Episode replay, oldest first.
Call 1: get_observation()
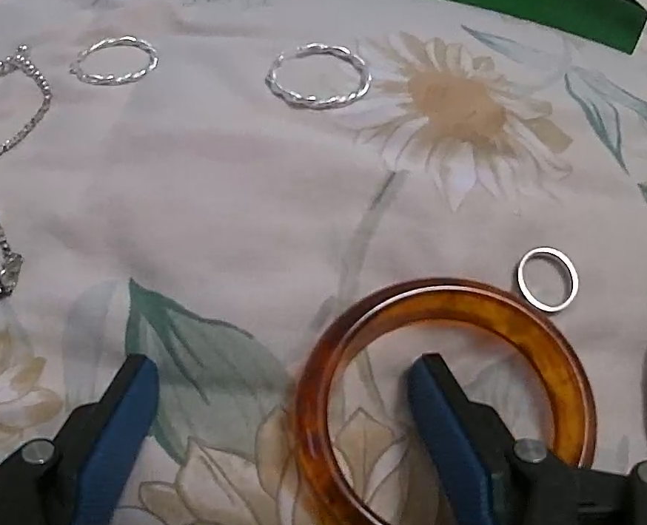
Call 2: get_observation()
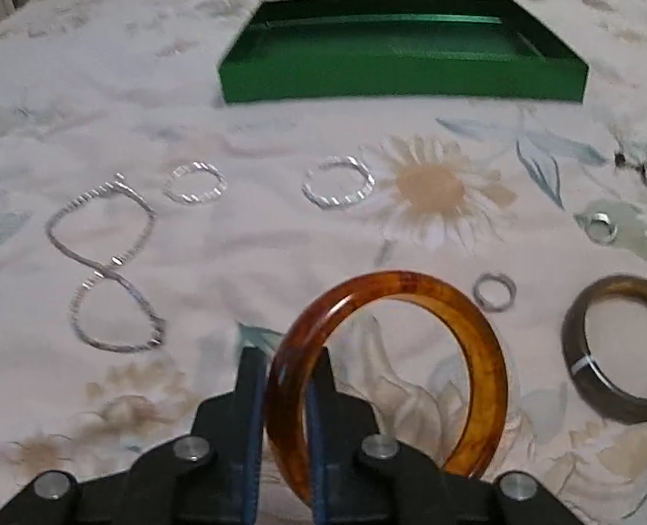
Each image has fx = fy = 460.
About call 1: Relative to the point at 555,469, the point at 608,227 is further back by 2.7 inches.
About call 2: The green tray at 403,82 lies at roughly 12.6 inches from the camera.
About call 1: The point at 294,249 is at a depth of 4.7 inches.
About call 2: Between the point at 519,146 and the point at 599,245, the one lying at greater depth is the point at 519,146.
